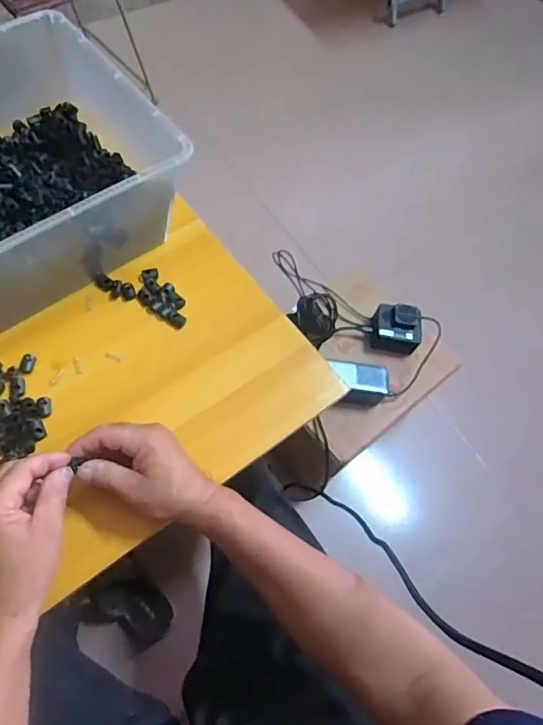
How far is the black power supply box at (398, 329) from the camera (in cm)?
86.4
